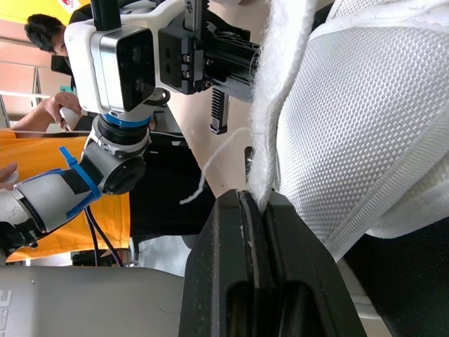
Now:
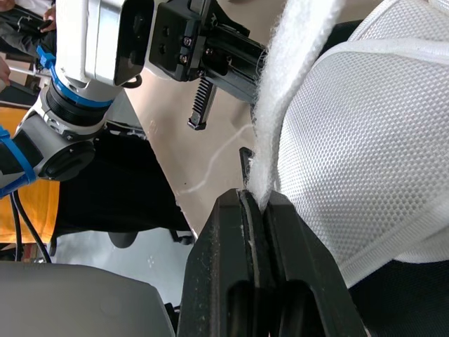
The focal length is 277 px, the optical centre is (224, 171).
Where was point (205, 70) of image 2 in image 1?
[210, 80]
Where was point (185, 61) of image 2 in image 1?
[188, 76]
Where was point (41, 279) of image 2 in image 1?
[109, 280]
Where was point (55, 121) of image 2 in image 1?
[106, 145]
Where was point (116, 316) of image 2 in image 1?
[172, 311]
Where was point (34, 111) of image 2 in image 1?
[90, 138]
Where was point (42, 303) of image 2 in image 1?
[111, 300]
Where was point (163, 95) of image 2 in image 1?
[197, 104]
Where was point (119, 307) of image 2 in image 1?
[175, 303]
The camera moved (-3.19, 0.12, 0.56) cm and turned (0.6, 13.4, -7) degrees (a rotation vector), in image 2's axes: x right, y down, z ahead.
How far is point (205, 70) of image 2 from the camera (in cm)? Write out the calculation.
In image 1: (210, 80)
Lens distortion: small
Corrected for the turn = (210, 80) rotated by (-0.6, -13.4, 7) degrees = (155, 75)
Shift in x = 155 - 205 = -50 px
Pixels from centre = 155 - 224 = -69 px
Depth = (focal length × move right - pixels from centre × move ahead) / shift = (277 × (-3.19) - (-69) × 0.56) / (-50) = (-883.63 - (-38.64)) / (-50) = -844.99 / (-50) = 16.9 cm
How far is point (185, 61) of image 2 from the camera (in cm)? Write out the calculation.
In image 1: (188, 76)
Lens distortion: small
Corrected for the turn = (188, 76) rotated by (-0.6, -13.4, 7) degrees = (132, 66)
Shift in x = 132 - 185 = -53 px
Pixels from centre = 132 - 224 = -92 px
Depth = (focal length × move right - pixels from centre × move ahead) / shift = (277 × (-3.19) - (-92) × 0.56) / (-53) = (-883.63 - (-51.52)) / (-53) = -832.11 / (-53) = 15.7 cm
